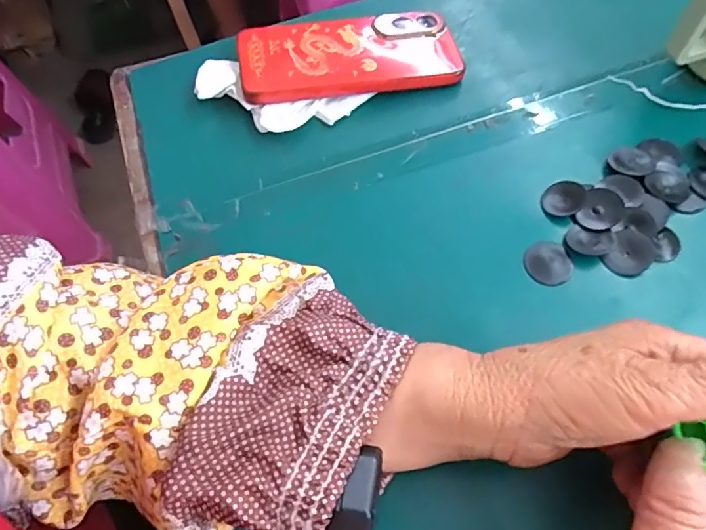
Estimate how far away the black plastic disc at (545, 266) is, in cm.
30.4
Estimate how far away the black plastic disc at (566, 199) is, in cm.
32.5
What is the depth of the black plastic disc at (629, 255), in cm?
30.4
